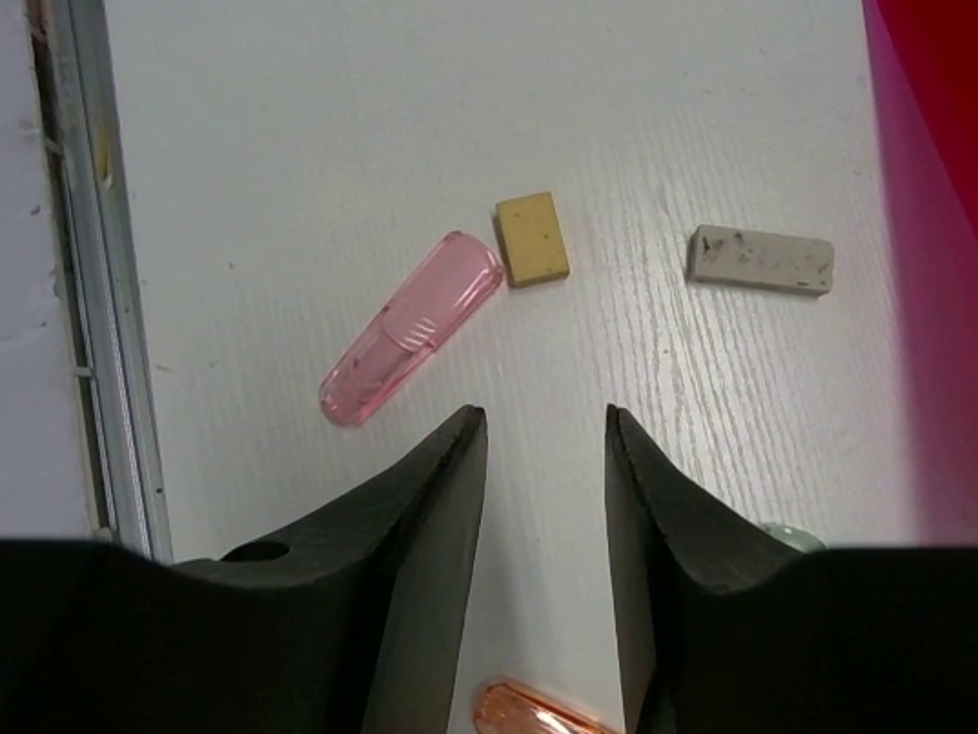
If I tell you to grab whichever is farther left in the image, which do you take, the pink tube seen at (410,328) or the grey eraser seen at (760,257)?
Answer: the pink tube
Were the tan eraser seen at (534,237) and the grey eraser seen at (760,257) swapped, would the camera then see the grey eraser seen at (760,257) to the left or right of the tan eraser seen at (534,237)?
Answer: left
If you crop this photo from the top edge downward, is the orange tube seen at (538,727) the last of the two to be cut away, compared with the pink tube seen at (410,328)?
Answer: yes
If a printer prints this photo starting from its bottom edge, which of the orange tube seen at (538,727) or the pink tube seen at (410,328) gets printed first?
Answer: the orange tube
